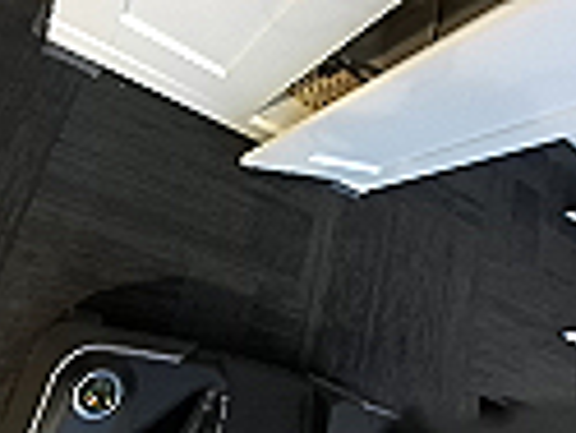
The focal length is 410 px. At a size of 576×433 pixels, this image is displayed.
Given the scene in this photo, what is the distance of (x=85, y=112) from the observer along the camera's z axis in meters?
0.785

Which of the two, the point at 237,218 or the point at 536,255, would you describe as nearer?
the point at 237,218

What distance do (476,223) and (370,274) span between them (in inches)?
19.61

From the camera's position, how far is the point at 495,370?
4.289ft

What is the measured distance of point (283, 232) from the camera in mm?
984

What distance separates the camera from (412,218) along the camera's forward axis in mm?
1225

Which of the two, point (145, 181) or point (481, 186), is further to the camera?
point (481, 186)

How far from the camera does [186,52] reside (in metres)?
0.707

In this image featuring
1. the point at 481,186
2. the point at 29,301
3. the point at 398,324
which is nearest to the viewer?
the point at 29,301

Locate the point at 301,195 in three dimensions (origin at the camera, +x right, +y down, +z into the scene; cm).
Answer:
(3.3, -5.1, 103.0)

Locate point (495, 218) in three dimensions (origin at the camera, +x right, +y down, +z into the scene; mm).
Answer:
(705, 9, 1434)

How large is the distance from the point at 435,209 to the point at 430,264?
0.176 m

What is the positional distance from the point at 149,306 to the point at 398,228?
719 mm

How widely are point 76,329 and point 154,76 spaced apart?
497 millimetres

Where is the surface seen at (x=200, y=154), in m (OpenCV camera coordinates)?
(-0.192, -0.136, 0.900)

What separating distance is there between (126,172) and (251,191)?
277mm

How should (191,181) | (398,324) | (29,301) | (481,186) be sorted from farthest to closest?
(481,186)
(398,324)
(191,181)
(29,301)

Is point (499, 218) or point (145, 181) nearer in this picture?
point (145, 181)

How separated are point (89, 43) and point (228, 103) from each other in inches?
10.76

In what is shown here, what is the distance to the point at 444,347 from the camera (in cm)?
120.4

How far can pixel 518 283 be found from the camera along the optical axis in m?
1.445

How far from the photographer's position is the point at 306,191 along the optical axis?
3.416 ft

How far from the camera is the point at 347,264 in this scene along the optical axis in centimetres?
107.2
